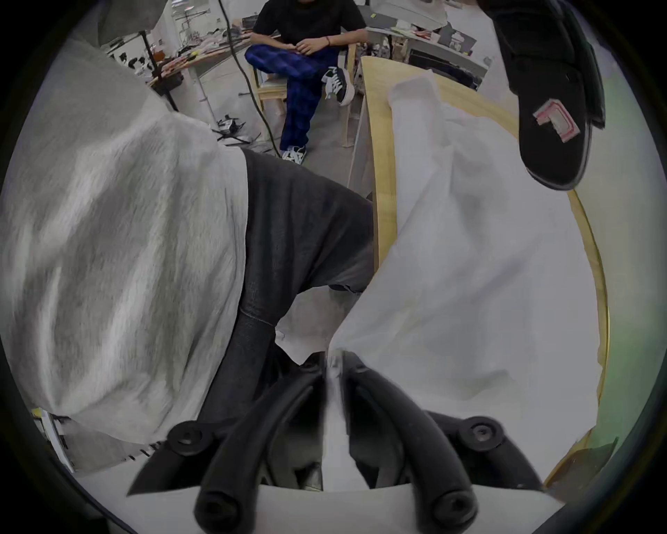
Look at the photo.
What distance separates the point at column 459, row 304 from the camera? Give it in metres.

0.132 meters

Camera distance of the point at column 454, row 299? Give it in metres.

0.134 meters

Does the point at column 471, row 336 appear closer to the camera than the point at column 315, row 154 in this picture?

Yep

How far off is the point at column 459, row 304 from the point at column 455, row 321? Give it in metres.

0.014 meters

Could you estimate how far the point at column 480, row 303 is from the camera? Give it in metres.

0.126 meters

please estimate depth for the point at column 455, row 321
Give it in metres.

0.128 meters

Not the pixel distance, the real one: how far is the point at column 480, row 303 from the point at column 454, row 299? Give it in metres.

0.023 meters

